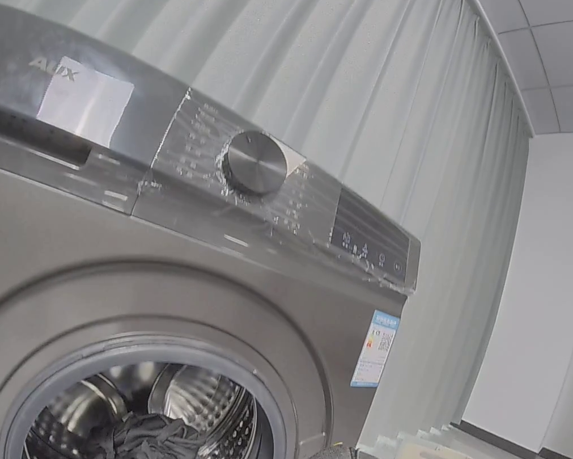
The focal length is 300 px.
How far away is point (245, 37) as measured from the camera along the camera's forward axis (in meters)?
0.879

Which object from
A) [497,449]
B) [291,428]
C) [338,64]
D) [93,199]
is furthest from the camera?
[497,449]

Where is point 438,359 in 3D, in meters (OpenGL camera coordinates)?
(0.940, -0.789, -1.549)

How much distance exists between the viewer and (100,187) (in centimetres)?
22.1

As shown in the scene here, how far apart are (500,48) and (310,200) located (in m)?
2.650

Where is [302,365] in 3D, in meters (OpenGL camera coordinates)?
(0.015, -0.159, -0.326)

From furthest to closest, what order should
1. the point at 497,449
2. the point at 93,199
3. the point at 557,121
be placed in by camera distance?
1. the point at 557,121
2. the point at 497,449
3. the point at 93,199

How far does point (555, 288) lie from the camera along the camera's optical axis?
1.726m

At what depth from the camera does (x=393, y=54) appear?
1228 millimetres

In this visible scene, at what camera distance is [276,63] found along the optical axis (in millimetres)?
940

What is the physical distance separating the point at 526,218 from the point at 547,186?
40.2cm

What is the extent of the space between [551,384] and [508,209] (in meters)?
1.481

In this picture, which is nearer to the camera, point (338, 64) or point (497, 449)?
point (338, 64)

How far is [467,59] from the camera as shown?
1618 millimetres

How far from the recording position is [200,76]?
0.831 m

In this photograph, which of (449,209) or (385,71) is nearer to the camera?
(385,71)

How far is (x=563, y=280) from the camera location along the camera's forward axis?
1698 millimetres

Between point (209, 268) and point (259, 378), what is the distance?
134mm

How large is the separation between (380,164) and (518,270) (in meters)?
1.864

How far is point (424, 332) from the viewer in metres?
1.434

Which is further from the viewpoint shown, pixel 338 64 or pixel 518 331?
pixel 518 331

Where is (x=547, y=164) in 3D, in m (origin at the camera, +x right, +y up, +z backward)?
(2.422, 0.776, -2.184)

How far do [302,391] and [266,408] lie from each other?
0.053 metres
